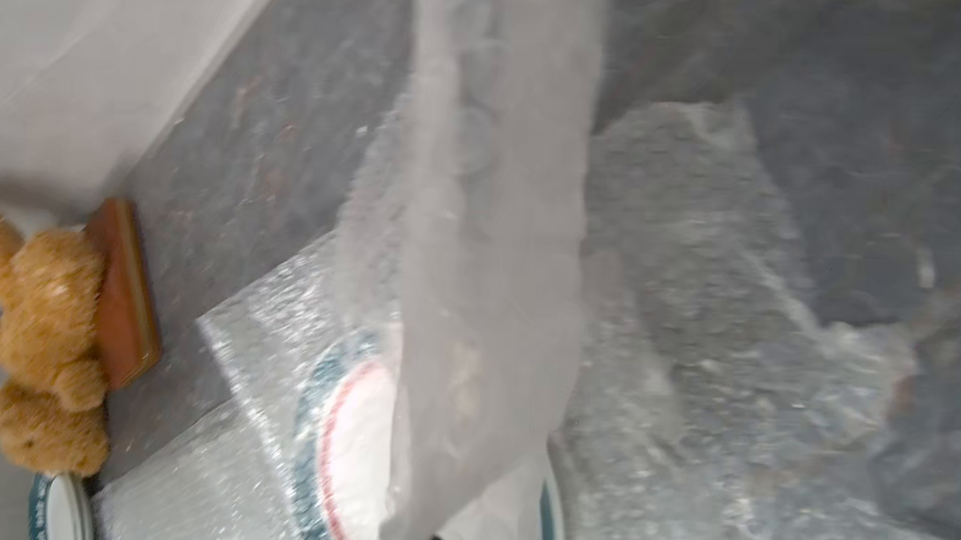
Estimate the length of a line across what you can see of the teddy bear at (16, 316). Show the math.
Actual size ≈ 25.8 cm
Edge pixels: (14, 226), (20, 465)
Apparent size = sqrt((20 - 14)^2 + (465 - 226)^2) = 239 px
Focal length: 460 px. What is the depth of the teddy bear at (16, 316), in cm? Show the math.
Depth = focal length * actual size / apparent size = 460 * 25.8 / 239 = 49.7 cm
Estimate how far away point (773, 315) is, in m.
0.204
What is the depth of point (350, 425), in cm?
34.4
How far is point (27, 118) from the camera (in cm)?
47.6
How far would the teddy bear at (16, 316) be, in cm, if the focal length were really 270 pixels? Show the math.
Depth = focal length * actual size / apparent size = 270 * 25.8 / 239 = 29.1 cm
